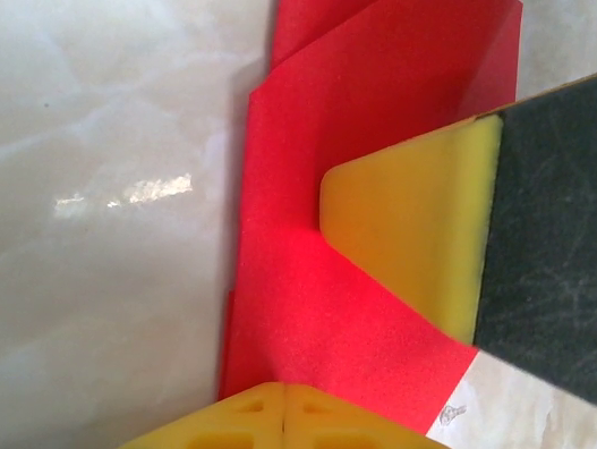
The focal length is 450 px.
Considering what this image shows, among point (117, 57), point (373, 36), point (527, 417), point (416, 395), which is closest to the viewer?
point (117, 57)

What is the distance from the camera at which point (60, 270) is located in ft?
0.220

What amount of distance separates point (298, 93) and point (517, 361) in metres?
0.061

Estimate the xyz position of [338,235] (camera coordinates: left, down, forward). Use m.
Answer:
(-0.008, 0.002, 0.087)

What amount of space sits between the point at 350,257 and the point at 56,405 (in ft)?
0.183

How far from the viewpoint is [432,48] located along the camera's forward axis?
0.113 m

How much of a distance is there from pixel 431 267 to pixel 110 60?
2.34 inches

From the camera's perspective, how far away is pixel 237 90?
0.085m

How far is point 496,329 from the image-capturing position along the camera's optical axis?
0.210 ft

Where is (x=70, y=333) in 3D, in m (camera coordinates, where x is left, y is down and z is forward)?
(0.036, 0.017, 0.068)

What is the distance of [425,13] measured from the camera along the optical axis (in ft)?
0.363

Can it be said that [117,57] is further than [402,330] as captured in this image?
No

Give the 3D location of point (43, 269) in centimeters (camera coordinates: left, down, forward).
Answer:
(3.9, 0.7, 6.6)

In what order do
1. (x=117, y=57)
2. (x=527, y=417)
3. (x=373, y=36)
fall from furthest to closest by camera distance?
(x=527, y=417) → (x=373, y=36) → (x=117, y=57)

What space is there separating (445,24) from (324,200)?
61 mm

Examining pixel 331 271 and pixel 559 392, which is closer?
pixel 331 271

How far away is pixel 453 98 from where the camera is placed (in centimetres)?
12.2

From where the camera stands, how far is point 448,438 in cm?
13.5

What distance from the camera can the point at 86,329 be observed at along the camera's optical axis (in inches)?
2.75

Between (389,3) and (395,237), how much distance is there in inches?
2.34

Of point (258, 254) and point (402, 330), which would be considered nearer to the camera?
point (258, 254)

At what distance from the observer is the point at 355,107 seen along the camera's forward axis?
9.9 centimetres

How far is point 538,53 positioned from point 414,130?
7.5 cm
